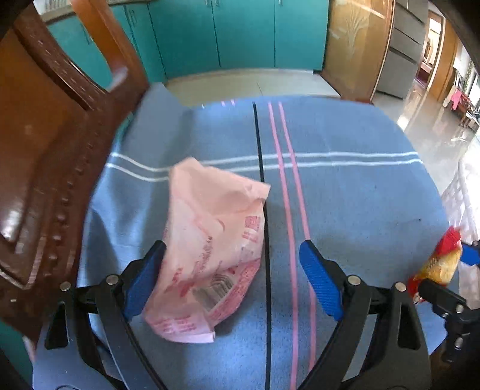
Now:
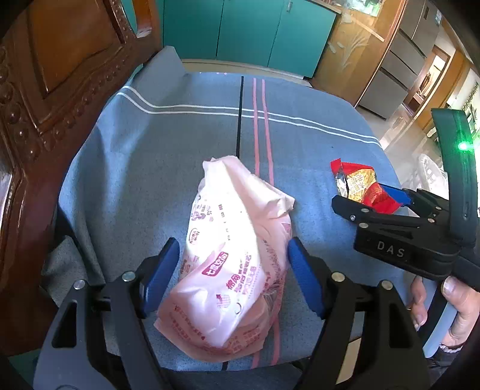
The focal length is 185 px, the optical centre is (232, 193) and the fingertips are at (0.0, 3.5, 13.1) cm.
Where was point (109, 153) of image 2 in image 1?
[116, 246]
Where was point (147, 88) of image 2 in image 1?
[142, 148]
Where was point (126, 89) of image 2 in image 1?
[115, 158]
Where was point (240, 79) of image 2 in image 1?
[252, 108]
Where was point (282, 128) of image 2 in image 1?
[317, 177]
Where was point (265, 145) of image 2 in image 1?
[299, 210]
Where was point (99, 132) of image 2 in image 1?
[98, 217]
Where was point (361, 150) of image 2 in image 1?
[405, 178]
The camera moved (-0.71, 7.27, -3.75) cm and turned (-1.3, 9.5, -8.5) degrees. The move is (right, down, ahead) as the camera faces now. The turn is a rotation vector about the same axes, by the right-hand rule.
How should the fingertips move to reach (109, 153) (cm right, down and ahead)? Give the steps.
Same point in image 1: (116, 246)
Lens distortion: too large to triangulate
Estimated depth ≈ 16.9 cm
Right of the camera ≈ -13.6 cm
Down from the camera ≈ -4.4 cm
From the fingertips = (right, down, depth) - fingertips = (-13.6, -4.4, 16.9) - (0.0, 3.5, 13.1) = (-13.6, -7.9, 3.8) cm
Between the fingers? no
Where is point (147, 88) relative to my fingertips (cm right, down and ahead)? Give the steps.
Same point in image 1: (142, 148)
Lens distortion: too large to triangulate
Estimated depth ≈ 20.8 cm
Right of the camera ≈ -11.8 cm
Down from the camera ≈ -14.6 cm
From the fingertips = (right, down, depth) - fingertips = (-11.8, -14.6, 20.8) - (0.0, 3.5, 13.1) = (-11.8, -18.1, 7.7) cm
Between the fingers? no
